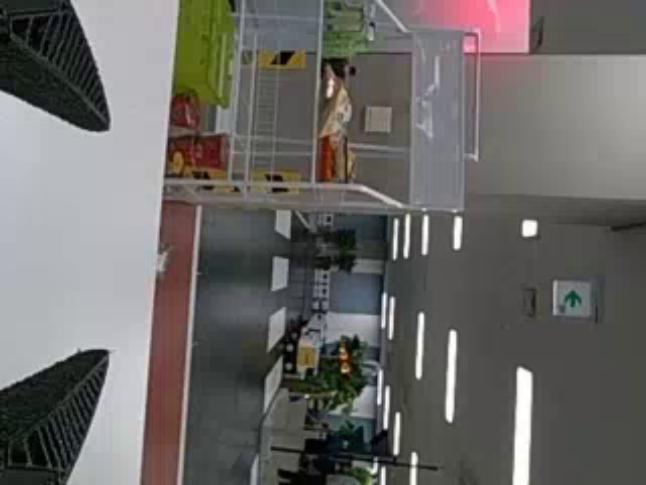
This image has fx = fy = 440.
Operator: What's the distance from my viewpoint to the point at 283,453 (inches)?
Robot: 294.3 inches
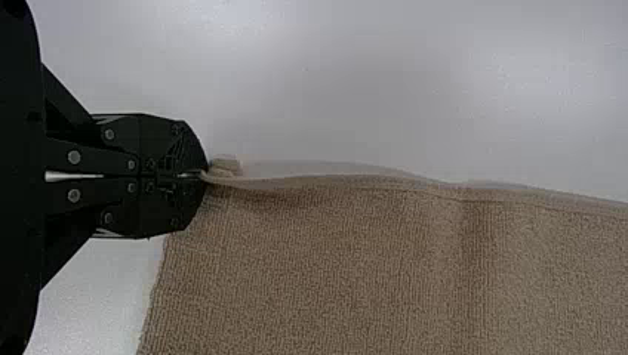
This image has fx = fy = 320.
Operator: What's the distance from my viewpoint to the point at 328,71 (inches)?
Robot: 8.7 inches
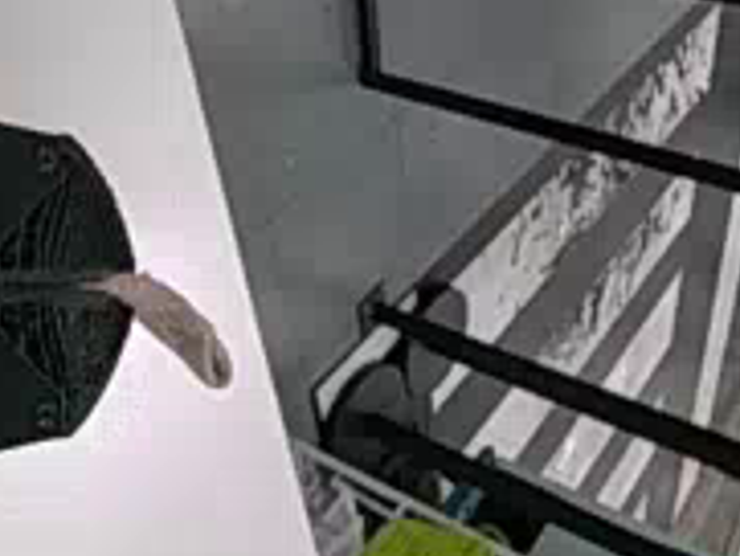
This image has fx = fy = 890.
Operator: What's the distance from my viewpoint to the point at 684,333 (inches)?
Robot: 200.3 inches
